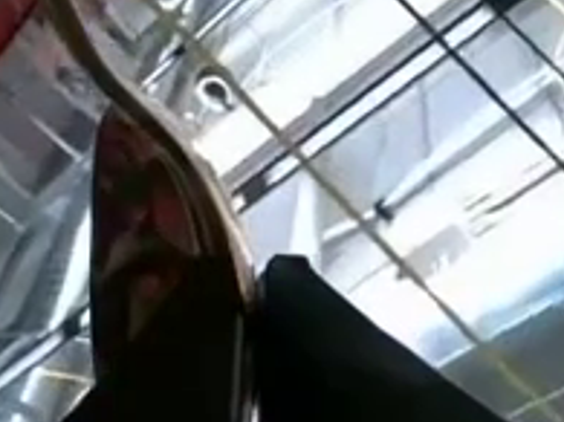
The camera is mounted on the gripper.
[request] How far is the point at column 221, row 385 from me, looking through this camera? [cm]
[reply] 7.3 cm
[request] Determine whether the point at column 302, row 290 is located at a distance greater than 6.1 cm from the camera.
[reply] yes
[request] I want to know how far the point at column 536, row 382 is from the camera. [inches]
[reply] 104.4 in
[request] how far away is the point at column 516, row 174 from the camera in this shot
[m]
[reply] 3.500 m
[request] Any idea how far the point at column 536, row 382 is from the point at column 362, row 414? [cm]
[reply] 269.8 cm
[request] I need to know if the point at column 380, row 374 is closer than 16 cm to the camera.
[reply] yes
